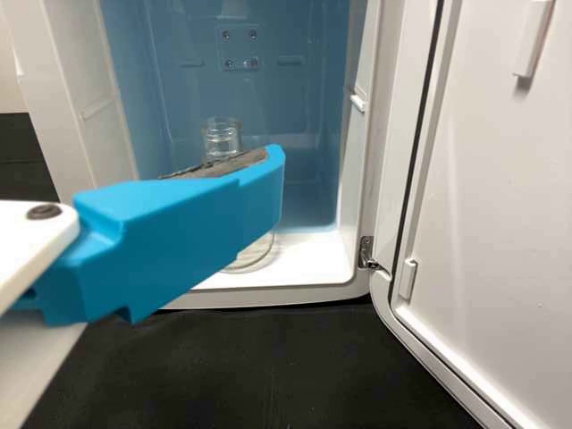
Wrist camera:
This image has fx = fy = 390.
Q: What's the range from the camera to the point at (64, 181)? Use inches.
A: ~11.6 inches
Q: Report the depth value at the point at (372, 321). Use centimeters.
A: ~36.3 centimeters
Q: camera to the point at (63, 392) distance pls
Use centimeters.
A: ~30.8 centimeters
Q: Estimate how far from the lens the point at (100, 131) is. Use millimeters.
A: ~311 millimeters
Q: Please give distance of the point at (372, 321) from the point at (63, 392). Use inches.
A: ~10.4 inches
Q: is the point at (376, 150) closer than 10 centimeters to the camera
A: nope
